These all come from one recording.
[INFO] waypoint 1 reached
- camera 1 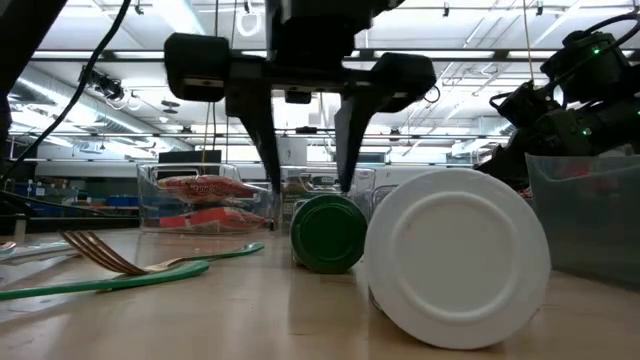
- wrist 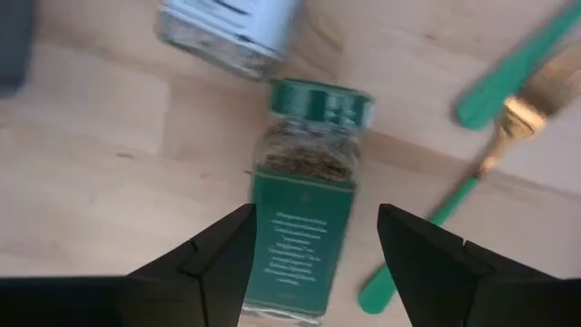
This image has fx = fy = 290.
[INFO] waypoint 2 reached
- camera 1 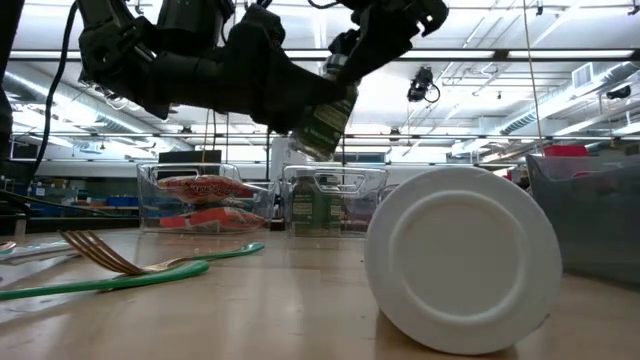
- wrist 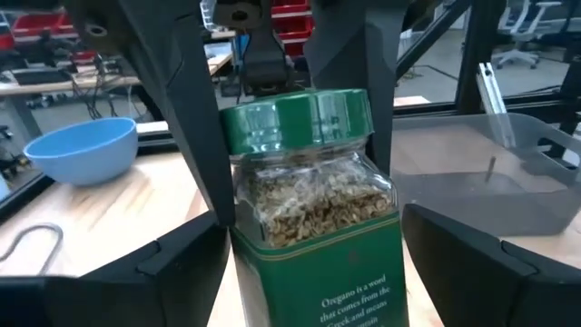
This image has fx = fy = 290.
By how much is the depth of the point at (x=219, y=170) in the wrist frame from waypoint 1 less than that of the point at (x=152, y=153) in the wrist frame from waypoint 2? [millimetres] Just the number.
370

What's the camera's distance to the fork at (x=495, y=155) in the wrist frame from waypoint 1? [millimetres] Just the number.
143

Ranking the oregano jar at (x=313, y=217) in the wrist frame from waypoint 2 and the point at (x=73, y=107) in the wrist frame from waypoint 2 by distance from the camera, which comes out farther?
point at (x=73, y=107) in the wrist frame from waypoint 2

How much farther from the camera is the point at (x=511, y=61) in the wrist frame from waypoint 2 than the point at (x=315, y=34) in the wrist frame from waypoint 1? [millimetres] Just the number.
3972

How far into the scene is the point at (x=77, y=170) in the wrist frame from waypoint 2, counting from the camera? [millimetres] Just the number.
401

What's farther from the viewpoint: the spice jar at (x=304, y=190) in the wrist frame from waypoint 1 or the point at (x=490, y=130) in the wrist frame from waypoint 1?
point at (x=490, y=130) in the wrist frame from waypoint 1

